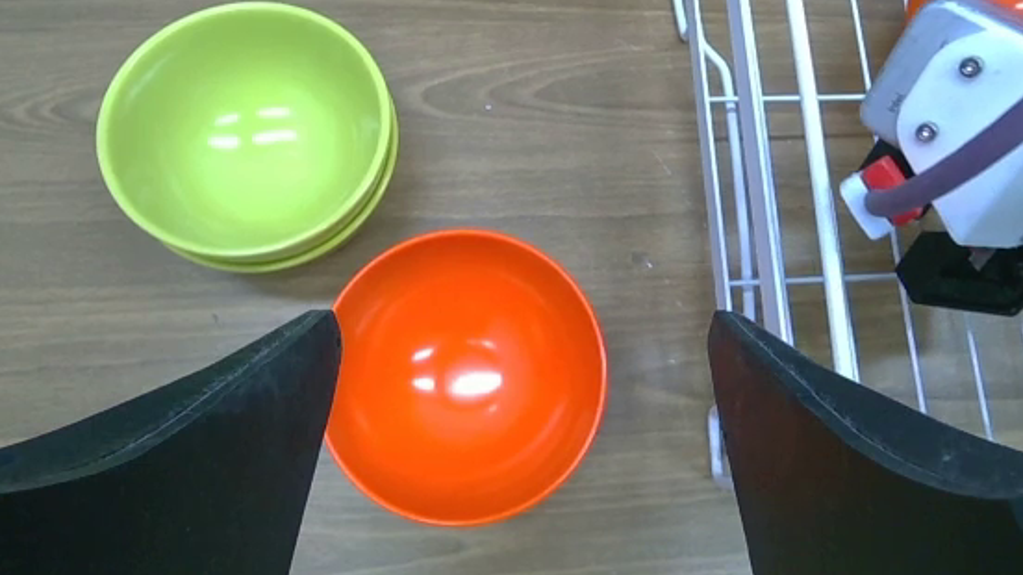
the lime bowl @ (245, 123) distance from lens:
12 in
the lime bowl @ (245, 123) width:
4 in
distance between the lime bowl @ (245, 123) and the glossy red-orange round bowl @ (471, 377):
6 in
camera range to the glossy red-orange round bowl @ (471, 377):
12 in
